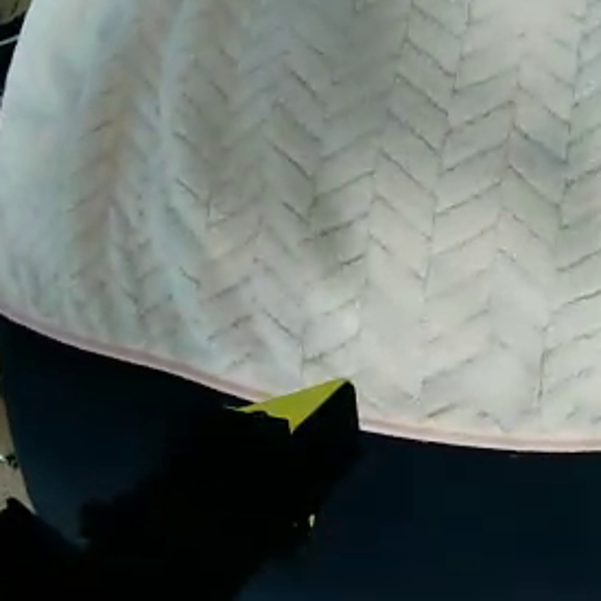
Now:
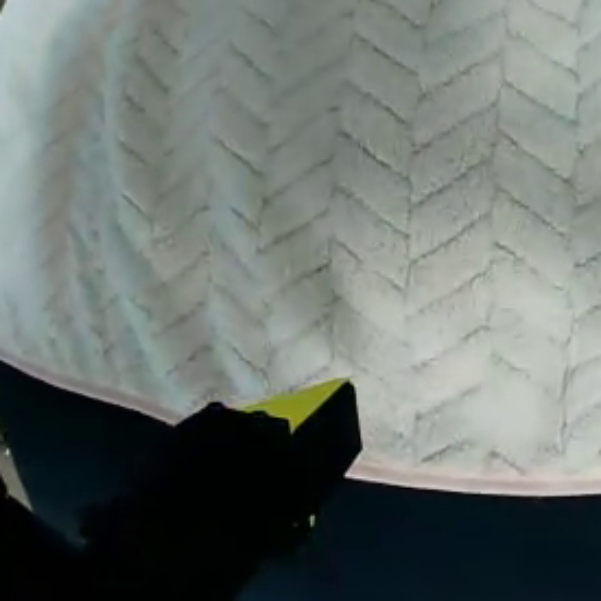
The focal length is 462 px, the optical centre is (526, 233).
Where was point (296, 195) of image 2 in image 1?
[341, 198]
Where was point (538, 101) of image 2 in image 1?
[538, 144]
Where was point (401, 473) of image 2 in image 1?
[406, 426]
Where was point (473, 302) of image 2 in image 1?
[477, 292]
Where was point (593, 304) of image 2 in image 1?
[568, 300]
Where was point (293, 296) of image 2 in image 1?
[333, 278]
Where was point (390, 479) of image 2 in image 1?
[396, 432]
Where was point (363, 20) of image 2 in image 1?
[405, 63]
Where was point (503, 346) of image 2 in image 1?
[498, 328]
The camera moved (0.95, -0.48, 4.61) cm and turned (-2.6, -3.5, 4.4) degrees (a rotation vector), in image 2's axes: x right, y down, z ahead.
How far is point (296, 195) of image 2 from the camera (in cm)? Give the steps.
In image 1: (341, 198)
Lens distortion: too large to triangulate
Depth by eye: about 14.1 cm
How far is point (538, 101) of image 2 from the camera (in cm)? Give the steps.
In image 1: (538, 144)
Lens distortion: small
With the camera's turn undone = (538, 144) rotated by (2.6, 3.5, -4.4) degrees = (559, 120)
Disparity in x = 559 - 538 = 21 px
Pixels from centre = 559 - 526 = 33 px
Depth = (focal length * move right - pixels from centre * move ahead) / disparity = (462 * 0.95 - 33 * 4.61) / 21 = (438.9 - 152.13) / 21 = 286.77 / 21 = 13.7 cm
